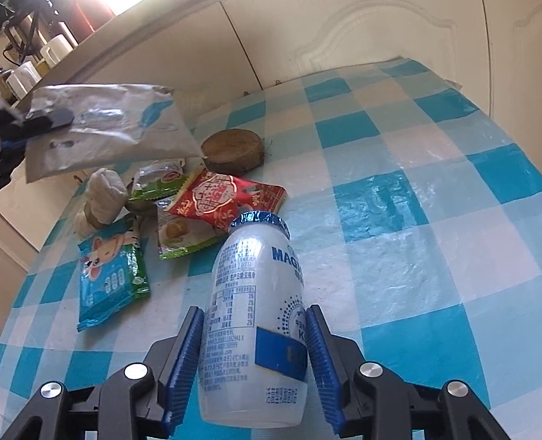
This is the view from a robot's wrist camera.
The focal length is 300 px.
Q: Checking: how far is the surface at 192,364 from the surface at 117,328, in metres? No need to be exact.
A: It's about 0.14 metres.
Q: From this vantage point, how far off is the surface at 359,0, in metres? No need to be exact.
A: It's 0.32 metres away.
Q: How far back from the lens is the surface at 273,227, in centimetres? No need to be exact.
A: I'd estimate 14 centimetres.
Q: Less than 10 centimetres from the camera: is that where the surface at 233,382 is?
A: Yes
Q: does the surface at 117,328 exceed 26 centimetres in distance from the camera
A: No
